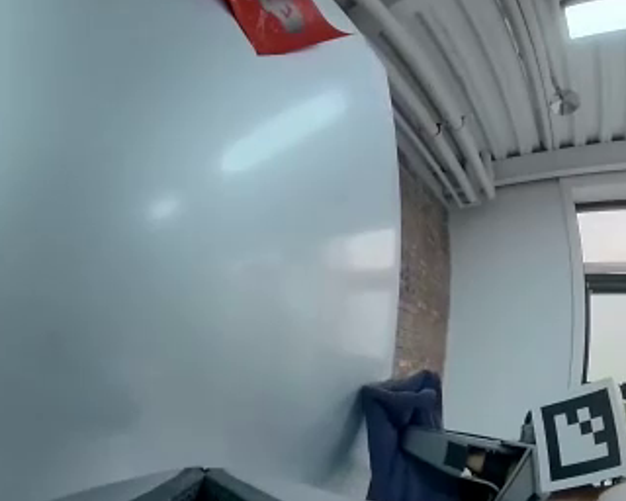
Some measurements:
In the real scene, pixel (79, 184) and pixel (419, 323) are separated by two thousand two hundred seventy-one millimetres, point to point.
The range from the camera to pixel (79, 184) is one hundred three millimetres.
Taking depth into account, pixel (386, 143) and pixel (153, 227) are three hundred thirty-three millimetres apart.
